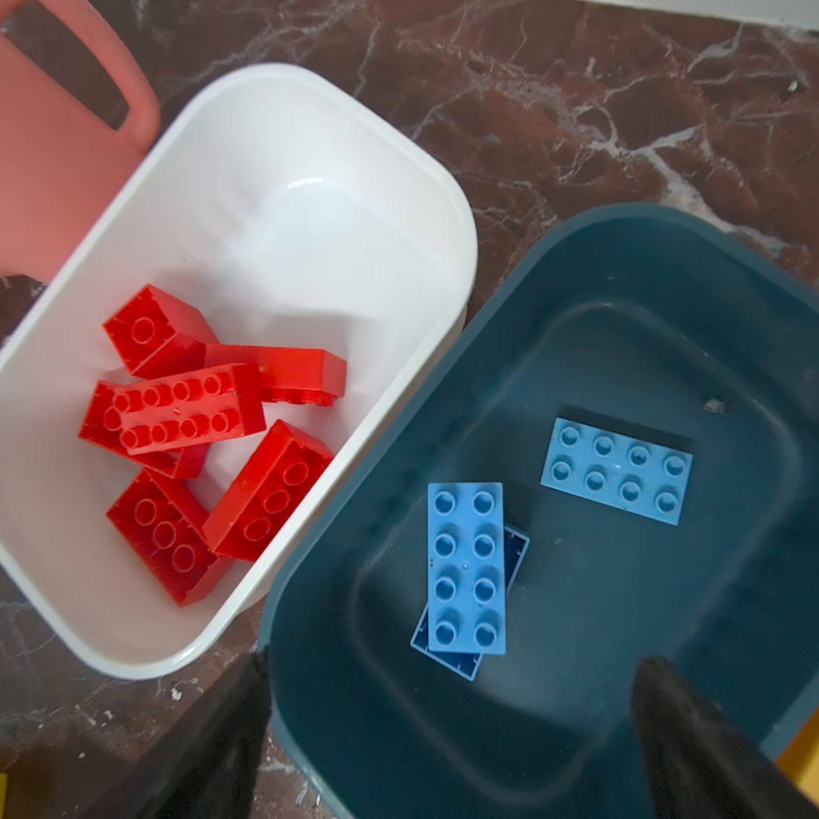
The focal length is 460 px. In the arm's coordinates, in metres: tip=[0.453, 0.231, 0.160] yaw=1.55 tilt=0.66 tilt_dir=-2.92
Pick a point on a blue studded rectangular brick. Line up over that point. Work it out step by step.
Blue studded rectangular brick: pixel (605, 467)
Going straight down, the gripper lands at: (482, 589)
Offset right in the picture ≈ 0.055 m
Offset up in the picture ≈ 0.046 m
Picture right, in the arm's axes = (cos(yaw), sin(yaw)) = (cos(1.55), sin(1.55)) = (0.021, 1.000)
Picture up, in the arm's axes = (-sin(yaw), cos(yaw)) = (-1.000, 0.021)
Move = offset right × picture right + offset up × picture up = 0.055 × (0.021, 1.000) + 0.046 × (-1.000, 0.021) = (-0.045, 0.056) m
Target = tip + move = (0.453, 0.231) + (-0.045, 0.056) = (0.408, 0.287) m
Distance to move = √((-0.045)² + 0.056²) = 0.072 m
Lined up to begin with (within 0.02 m)? 0.072 ≥ 0.02, so no
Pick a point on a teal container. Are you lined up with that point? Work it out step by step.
Teal container: pixel (646, 331)
Going straight down, the gripper lands at: (482, 589)
Offset right in the picture ≈ 0.080 m
Offset up in the picture ≈ 0.109 m
Picture right, in the arm's axes = (cos(yaw), sin(yaw)) = (cos(1.55), sin(1.55)) = (0.021, 1.000)
Picture up, in the arm's axes = (-sin(yaw), cos(yaw)) = (-1.000, 0.021)
Move = offset right × picture right + offset up × picture up = 0.080 × (0.021, 1.000) + 0.109 × (-1.000, 0.021) = (-0.107, 0.082) m
Target = tip + move = (0.453, 0.231) + (-0.107, 0.082) = (0.346, 0.313) m
Distance to move = √((-0.107)² + 0.082²) = 0.135 m
Lined up (within 0.02 m)? 0.135 ≥ 0.02, so no
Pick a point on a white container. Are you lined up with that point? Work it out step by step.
White container: pixel (282, 214)
Going straight down, the gripper lands at: (482, 589)
Offset right in the picture ≈ -0.117 m
Offset up in the picture ≈ 0.186 m
Picture right, in the arm's axes = (cos(yaw), sin(yaw)) = (cos(1.55), sin(1.55)) = (0.021, 1.000)
Picture up, in the arm's axes = (-sin(yaw), cos(yaw)) = (-1.000, 0.021)
Move = offset right × picture right + offset up × picture up = -0.117 × (0.021, 1.000) + 0.186 × (-1.000, 0.021) = (-0.188, -0.113) m
Target = tip + move = (0.453, 0.231) + (-0.188, -0.113) = (0.265, 0.118) m
Distance to move = √((-0.188)² + (-0.113)²) = 0.219 m
Lined up (within 0.02 m)? 0.219 ≥ 0.02, so no
